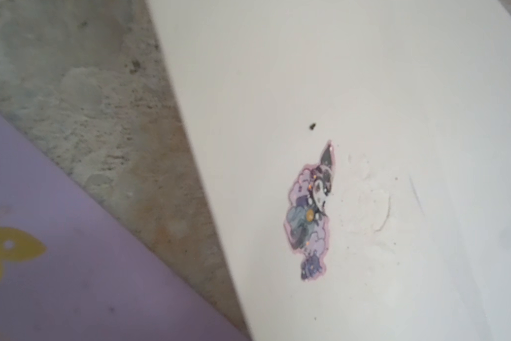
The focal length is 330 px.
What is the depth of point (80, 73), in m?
0.09
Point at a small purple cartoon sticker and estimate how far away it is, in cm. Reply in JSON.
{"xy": [307, 220], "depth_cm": 10.5}
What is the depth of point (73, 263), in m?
0.09
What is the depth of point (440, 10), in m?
0.13
